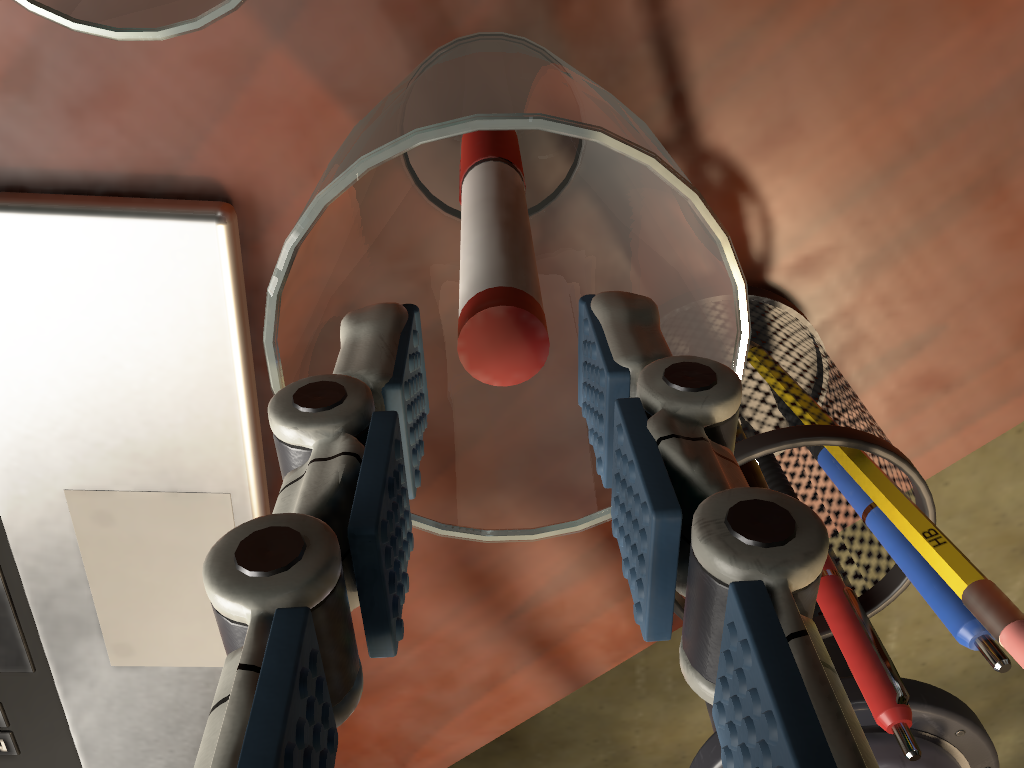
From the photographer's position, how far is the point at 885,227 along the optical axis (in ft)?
0.994

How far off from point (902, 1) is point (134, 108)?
0.242 m

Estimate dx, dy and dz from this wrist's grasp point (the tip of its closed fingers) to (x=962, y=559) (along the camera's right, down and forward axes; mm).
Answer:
(102, 35, 51)

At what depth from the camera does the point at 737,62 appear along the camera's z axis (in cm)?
27.1

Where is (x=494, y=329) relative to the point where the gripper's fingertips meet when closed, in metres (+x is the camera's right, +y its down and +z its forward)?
(-0.002, -0.014, 0.016)

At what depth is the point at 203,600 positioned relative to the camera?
1.188ft

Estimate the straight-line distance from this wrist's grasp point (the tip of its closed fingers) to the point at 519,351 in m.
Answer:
0.022

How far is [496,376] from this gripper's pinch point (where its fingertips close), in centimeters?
2.2

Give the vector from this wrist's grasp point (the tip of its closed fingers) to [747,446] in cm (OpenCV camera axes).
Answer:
(6.5, 1.3, 9.3)

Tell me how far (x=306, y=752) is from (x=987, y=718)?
7.245 feet

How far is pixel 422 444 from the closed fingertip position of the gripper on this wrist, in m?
0.016

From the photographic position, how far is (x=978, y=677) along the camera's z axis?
1809mm

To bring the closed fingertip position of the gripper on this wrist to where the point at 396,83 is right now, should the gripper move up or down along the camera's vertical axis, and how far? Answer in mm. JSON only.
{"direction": "up", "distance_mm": 99}

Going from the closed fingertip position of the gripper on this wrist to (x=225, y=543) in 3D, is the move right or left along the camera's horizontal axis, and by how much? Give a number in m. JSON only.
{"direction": "left", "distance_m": 0.031}

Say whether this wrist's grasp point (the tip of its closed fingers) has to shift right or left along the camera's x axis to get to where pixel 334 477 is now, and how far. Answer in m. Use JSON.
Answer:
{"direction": "left", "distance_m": 0.021}

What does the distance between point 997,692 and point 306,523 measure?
2141 millimetres

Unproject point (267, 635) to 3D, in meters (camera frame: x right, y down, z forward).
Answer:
(-0.025, 0.026, 0.087)

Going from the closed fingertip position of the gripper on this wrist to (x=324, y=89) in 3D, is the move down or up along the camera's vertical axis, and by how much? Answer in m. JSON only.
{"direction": "up", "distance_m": 0.097}

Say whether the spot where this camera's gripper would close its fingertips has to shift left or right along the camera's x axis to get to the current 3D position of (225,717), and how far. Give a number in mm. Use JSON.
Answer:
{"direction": "left", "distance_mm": 25}

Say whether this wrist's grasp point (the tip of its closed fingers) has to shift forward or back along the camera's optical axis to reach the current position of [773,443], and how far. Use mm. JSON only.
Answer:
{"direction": "forward", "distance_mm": 90}
